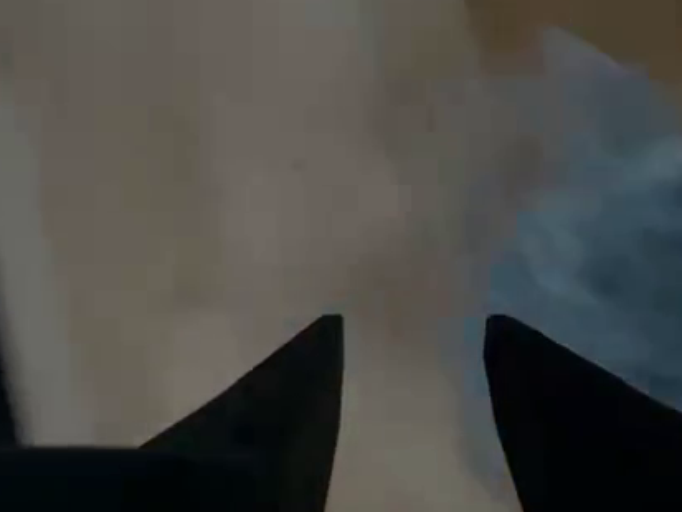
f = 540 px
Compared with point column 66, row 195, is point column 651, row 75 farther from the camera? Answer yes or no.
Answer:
no
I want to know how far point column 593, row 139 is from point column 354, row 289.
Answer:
4.8 in
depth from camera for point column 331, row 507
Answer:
9.3 in
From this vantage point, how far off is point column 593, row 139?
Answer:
8.9 in
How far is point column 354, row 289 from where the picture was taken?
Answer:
9.5 in
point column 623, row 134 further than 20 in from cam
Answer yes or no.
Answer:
no
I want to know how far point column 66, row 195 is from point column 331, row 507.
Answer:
7.8 in
